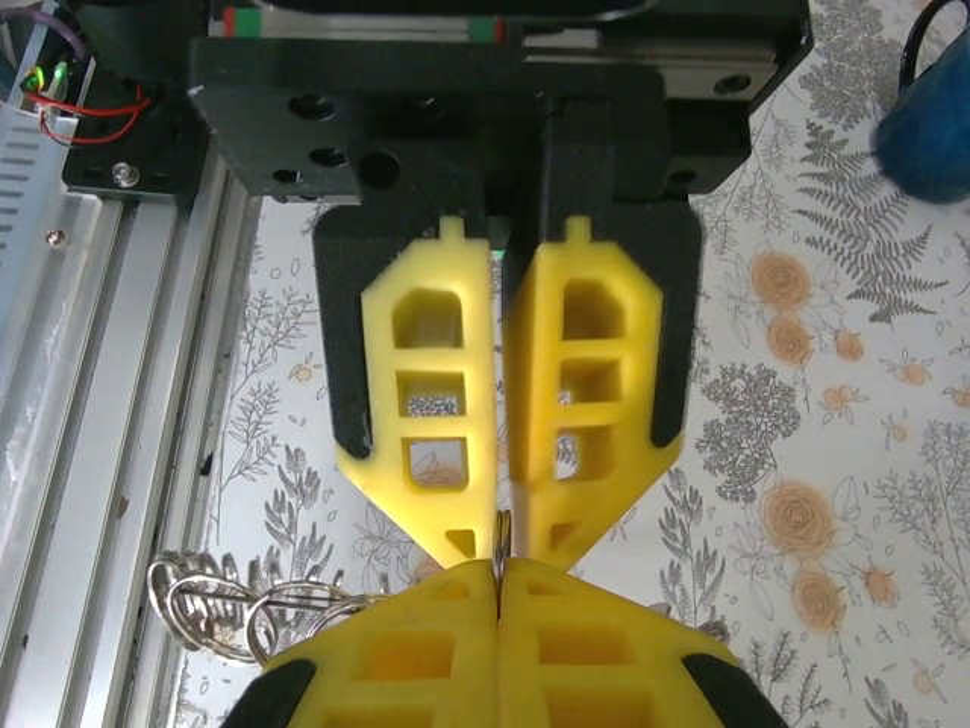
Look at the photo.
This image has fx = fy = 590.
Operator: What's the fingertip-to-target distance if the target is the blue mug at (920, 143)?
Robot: 17.2 inches
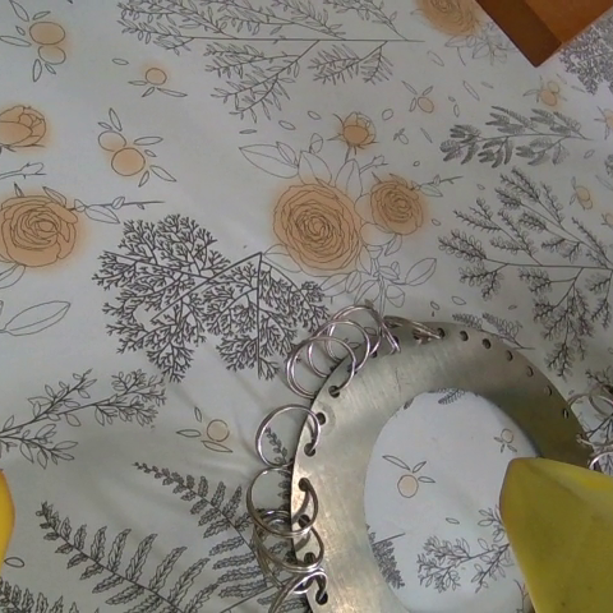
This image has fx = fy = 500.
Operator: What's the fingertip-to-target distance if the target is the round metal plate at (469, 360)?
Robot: 5.6 inches
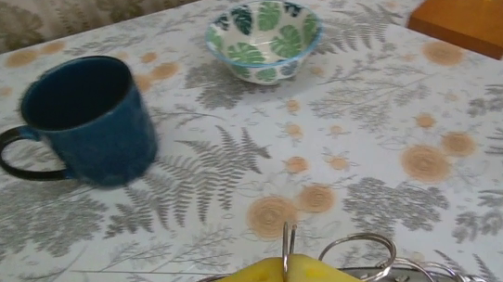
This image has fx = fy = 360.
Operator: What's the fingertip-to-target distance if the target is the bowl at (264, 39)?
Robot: 14.9 inches
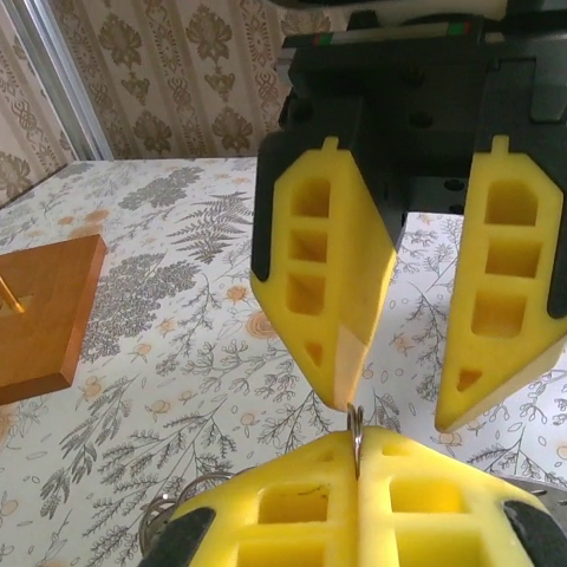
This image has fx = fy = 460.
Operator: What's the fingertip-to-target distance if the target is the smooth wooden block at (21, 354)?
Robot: 14.7 inches
